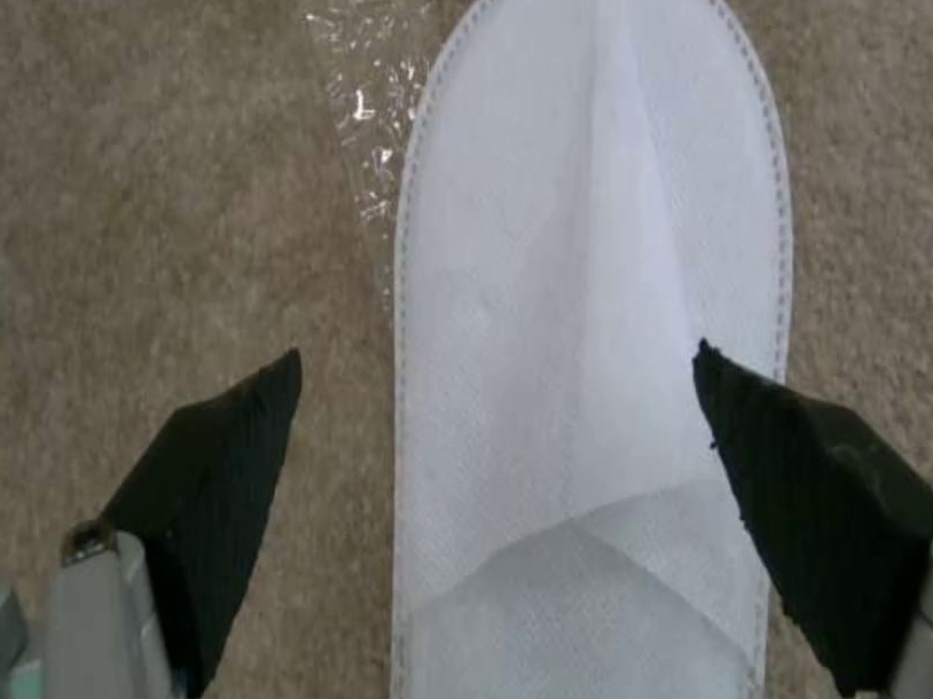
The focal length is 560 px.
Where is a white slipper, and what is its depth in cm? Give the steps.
Pixel: (595, 218)
Endpoints: (397, 355), (784, 359)
Apparent size = √((784 − 397)² + (359 − 355)²) = 387 px
Physical size ≈ 11.1 cm
Distance = focal length × physical size ÷ apparent size = 560 × 11.1 ÷ 387 = 16.1 cm
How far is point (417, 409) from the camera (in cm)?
16.5
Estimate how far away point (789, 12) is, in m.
0.176
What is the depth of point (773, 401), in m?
0.101
